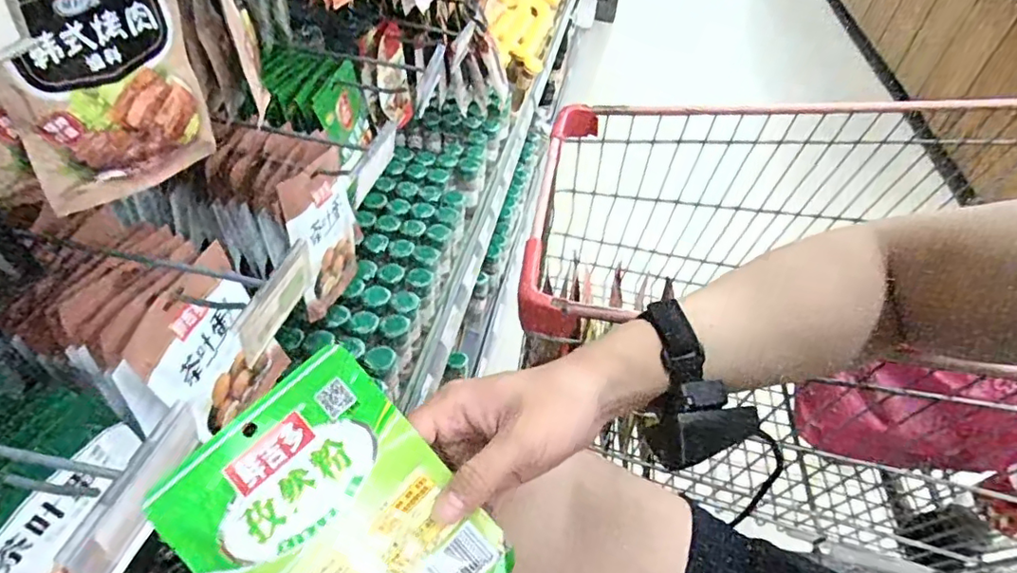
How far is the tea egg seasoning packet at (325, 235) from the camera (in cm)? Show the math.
Edge pixels: (333, 148), (311, 322)
True size ~ 20.3 cm
Size in pixels = sqrt((333 - 311)**2 + (322 - 148)**2) = 175 px
Focal length ~ 570 px
Depth = focal length * true size / size in pixels = 570 * 20.3 / 175 = 66.1 cm
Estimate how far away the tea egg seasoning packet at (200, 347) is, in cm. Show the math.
Edge pixels: (124, 399), (249, 298)
True size ~ 14.7 cm
Size in pixels = sqrt((249 - 124)**2 + (399 - 298)**2) = 161 px
Depth = focal length * true size / size in pixels = 570 * 14.7 / 161 = 52.0 cm
